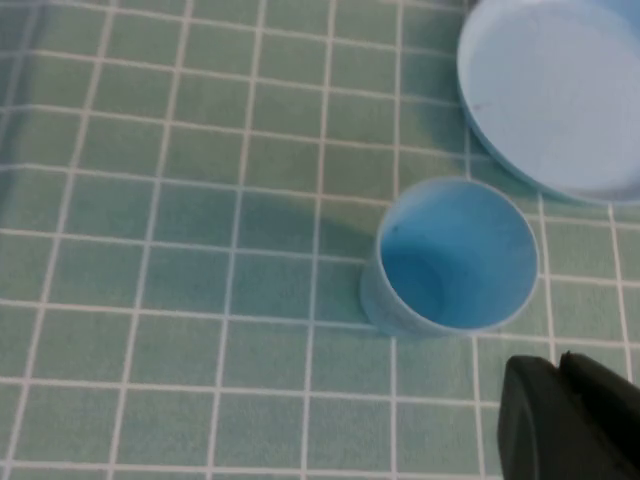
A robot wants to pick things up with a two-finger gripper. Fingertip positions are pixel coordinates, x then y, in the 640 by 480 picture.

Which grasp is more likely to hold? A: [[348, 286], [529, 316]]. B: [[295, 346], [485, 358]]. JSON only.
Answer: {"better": "A", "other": "slips"}

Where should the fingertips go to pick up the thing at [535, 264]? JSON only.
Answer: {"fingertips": [[378, 203], [508, 337]]}

